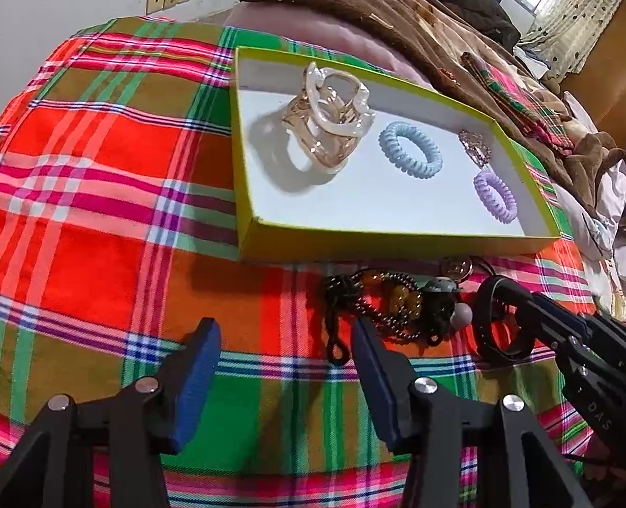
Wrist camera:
lens-to-spot at pixel <225, 259> distance: 139mm
the spot at pixel <88, 261> camera distance: 111mm
the spot at pixel <77, 344> depth (from camera): 97mm
camera-nearest of the spot at pixel <320, 42> and the spot at pixel <311, 384>: the spot at pixel <311, 384>
distance from the spot at pixel <225, 259> to the spot at pixel <361, 231>: 62mm
